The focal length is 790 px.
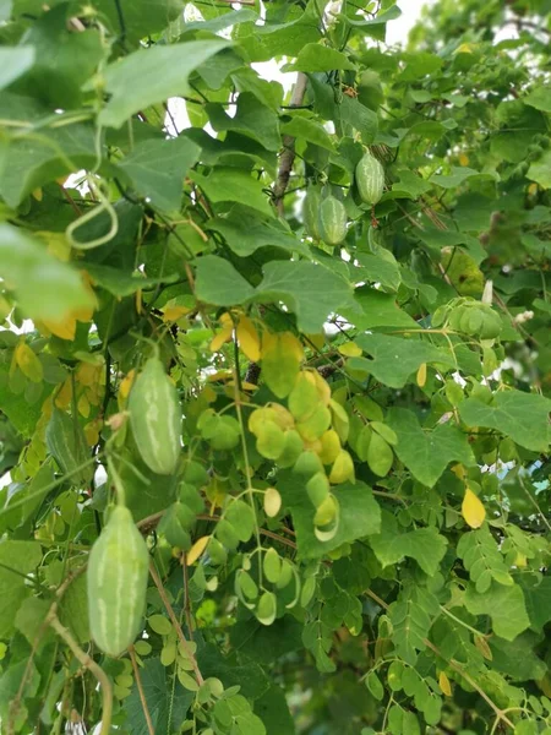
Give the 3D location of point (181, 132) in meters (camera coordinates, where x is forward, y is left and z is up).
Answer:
(0.64, 0.08, 0.19)

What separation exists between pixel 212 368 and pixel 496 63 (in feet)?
2.60

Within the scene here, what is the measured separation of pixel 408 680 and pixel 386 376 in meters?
0.34

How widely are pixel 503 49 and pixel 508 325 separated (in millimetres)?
681

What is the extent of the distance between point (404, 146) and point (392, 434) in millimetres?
842

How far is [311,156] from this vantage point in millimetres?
808

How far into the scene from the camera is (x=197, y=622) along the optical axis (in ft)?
3.29

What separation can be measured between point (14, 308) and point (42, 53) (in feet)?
0.87

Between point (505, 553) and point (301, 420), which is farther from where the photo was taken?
point (505, 553)

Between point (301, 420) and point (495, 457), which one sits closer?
point (301, 420)

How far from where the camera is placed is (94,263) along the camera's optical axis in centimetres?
54

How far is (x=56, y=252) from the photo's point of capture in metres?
0.52

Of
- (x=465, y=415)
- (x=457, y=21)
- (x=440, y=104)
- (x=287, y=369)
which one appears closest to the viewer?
(x=287, y=369)

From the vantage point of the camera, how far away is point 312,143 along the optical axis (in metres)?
0.81

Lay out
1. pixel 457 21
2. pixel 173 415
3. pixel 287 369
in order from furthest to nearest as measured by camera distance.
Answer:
1. pixel 457 21
2. pixel 287 369
3. pixel 173 415

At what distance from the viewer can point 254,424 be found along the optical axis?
558 millimetres

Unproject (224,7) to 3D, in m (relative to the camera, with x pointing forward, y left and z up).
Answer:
(0.96, 0.06, 0.44)

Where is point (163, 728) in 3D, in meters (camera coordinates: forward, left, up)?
(0.79, 0.11, -0.36)

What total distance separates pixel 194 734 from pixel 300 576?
166mm

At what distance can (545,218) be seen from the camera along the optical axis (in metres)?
1.35

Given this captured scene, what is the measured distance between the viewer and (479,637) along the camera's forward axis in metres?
0.84

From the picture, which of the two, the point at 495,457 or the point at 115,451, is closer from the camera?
the point at 115,451

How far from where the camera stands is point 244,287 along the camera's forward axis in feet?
1.73
